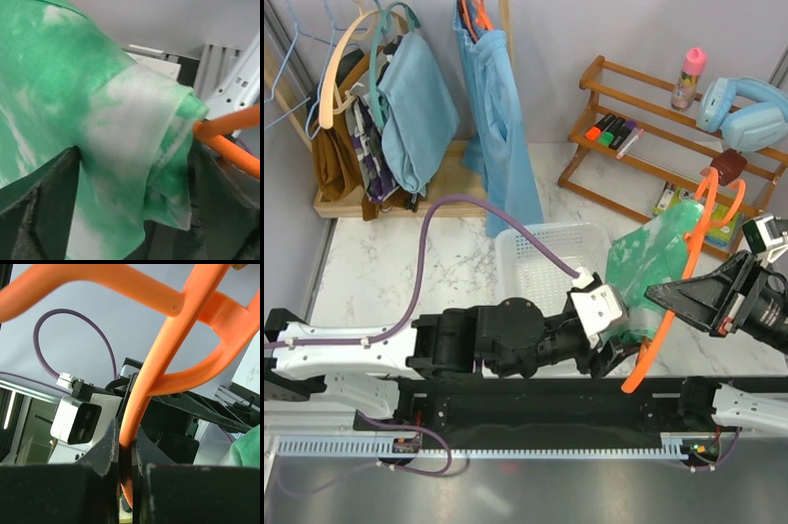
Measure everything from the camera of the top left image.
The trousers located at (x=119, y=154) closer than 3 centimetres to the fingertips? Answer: Yes.
